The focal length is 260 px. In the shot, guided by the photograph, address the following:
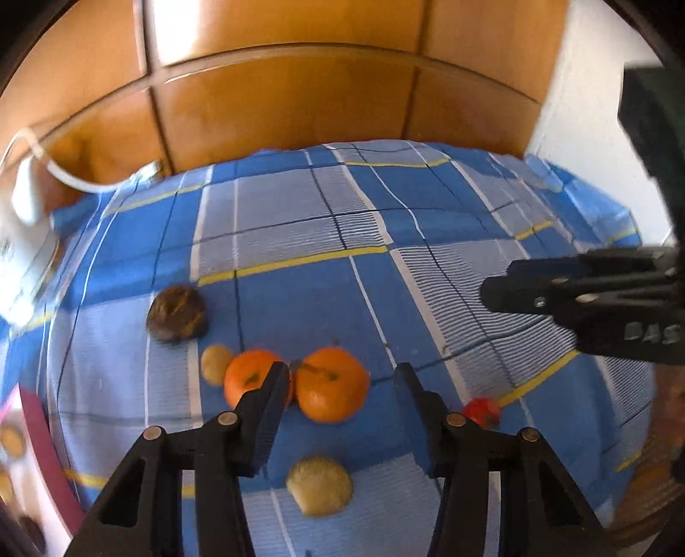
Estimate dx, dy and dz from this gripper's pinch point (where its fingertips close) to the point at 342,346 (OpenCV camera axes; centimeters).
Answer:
(0.1, -0.3, 4.5)

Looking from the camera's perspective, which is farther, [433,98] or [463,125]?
[463,125]

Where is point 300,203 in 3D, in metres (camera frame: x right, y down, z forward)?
(-0.041, -0.098, 0.257)

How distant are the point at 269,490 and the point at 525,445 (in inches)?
5.15

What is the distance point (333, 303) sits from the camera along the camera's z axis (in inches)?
7.67

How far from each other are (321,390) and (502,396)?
0.434 ft

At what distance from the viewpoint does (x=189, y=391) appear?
0.476ft

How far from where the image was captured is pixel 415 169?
0.33 metres

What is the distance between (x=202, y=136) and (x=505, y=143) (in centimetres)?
61.8

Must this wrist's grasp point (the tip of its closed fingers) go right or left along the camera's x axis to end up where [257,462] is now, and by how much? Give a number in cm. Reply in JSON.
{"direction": "left", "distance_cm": 2.5}

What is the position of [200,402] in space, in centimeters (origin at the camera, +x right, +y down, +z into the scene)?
(-9.0, 6.6, 14.3)

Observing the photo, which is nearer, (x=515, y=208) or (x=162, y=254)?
(x=162, y=254)

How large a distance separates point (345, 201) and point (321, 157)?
0.349 ft

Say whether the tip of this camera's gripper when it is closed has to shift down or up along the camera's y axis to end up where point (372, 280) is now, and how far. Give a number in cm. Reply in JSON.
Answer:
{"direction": "up", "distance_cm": 5.0}

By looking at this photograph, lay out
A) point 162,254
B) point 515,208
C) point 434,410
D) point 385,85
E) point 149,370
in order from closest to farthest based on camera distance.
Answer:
point 434,410
point 149,370
point 162,254
point 515,208
point 385,85

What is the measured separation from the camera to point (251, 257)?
213mm

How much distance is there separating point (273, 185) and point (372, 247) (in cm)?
14.2

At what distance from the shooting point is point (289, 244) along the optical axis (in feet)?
0.73

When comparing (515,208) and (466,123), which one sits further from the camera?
(466,123)

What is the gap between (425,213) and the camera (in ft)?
0.87

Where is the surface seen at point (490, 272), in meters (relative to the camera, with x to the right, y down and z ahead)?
(0.147, -0.026, 0.228)

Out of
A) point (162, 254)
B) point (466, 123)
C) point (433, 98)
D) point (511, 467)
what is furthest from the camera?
point (466, 123)

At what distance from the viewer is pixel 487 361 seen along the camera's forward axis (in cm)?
17.1

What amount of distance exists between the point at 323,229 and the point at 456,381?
0.565ft

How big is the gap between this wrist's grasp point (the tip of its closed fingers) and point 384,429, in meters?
0.05

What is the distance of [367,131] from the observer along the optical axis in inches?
14.53

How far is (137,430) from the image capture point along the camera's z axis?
12.0cm
